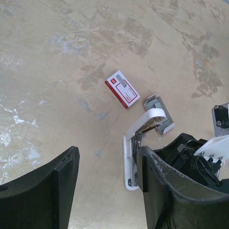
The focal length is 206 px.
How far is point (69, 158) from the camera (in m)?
0.116
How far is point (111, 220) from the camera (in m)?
0.367
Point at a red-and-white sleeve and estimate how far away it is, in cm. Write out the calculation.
Location: (122, 89)
Edge pixels: (112, 75), (133, 103)
Apparent size = √((133 − 112)² + (103 − 75)²) = 35 px
Actual size ≈ 6.9 cm
Depth = focal length × actual size / apparent size = 206 × 6.9 / 35 = 40.6 cm
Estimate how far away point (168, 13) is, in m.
0.504
